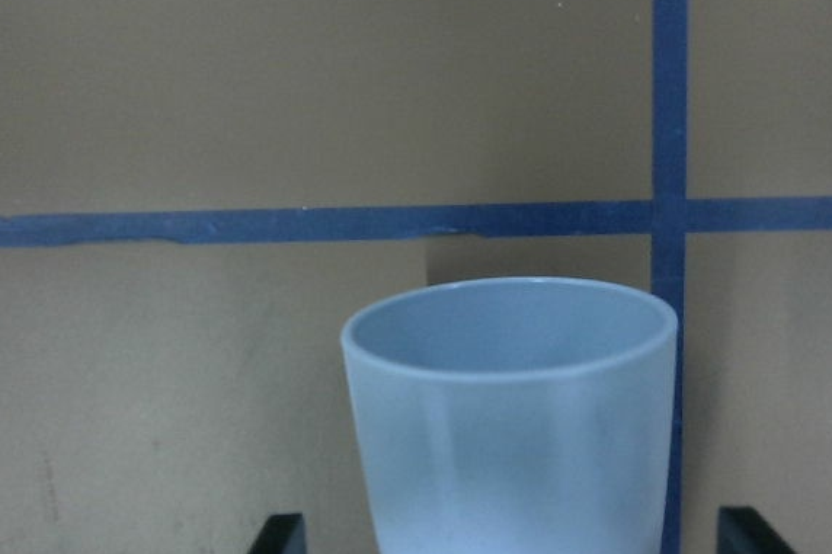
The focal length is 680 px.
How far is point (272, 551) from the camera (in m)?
0.128
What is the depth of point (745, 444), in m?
0.208
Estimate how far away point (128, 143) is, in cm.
19.9
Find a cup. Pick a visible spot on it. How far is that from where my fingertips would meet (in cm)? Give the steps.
Where the fingertips would meet: at (507, 525), depth ≈ 16.0 cm
Cup: at (514, 397), depth ≈ 13.1 cm
Forward = object depth − fingertip depth = 13.1 − 16.0 = -2.9 cm
Right of the fingertips ≈ -0.1 cm
Down from the fingertips ≈ -3.5 cm
Total distance = √(forward² + right² + down²) = √((-2.9)² + (-0.1)² + (-3.5)²) = 4.5 cm
